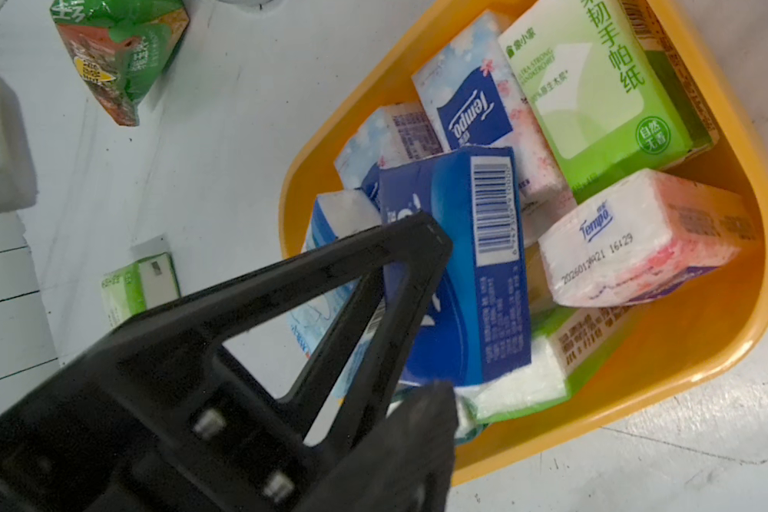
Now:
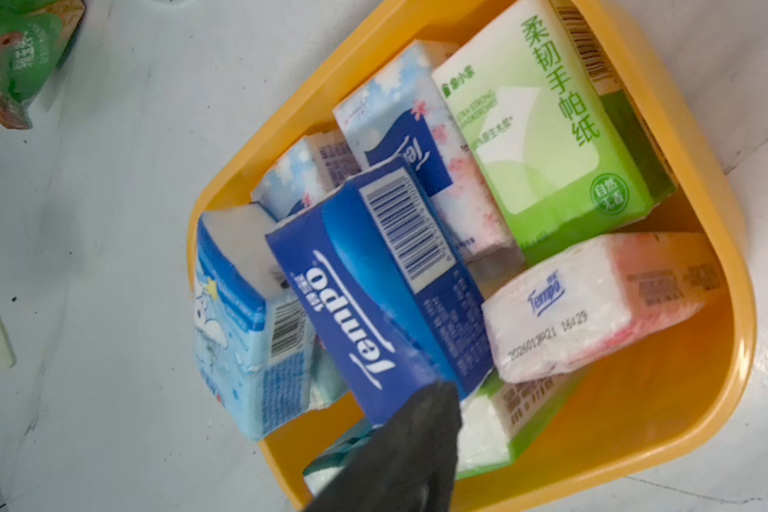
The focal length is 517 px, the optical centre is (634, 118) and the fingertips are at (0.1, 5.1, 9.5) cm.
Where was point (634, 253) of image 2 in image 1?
[675, 189]
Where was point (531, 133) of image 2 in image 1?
[583, 84]
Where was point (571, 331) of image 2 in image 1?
[619, 253]
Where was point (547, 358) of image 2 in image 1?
[596, 279]
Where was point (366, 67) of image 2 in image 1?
[441, 37]
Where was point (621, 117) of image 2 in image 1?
[662, 71]
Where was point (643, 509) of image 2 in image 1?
[667, 471]
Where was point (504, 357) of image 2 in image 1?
[558, 282]
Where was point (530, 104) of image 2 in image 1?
[583, 58]
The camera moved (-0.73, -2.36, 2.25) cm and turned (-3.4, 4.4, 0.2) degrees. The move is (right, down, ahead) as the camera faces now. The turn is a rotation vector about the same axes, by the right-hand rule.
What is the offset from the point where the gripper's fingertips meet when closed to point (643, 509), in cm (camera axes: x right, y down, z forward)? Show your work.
Same point in image 1: (667, 471)
Lens distortion: small
With the camera's turn undone = (667, 471) rotated by (3.4, -4.4, -0.2) degrees = (628, 427)
Shift in y = 427 - 509 = -82 px
Pixels from centre = 427 - 118 = 309 px
Depth = (focal length * move down - pixels from centre * move ahead) / shift = (517 * (-2.36) - 309 * 2.25) / (-82) = (-1220.12 - 695.25) / (-82) = -1915.37 / (-82) = 23.4 cm
Right of the camera ≈ 0.4 cm
Down from the camera ≈ 16.5 cm
Offset = (right, down, depth) - fingertips = (0.4, 16.5, 23.4) - (0.1, 5.1, 9.5) = (0.3, 11.4, 13.9) cm
Is that point where the fingertips would close? no
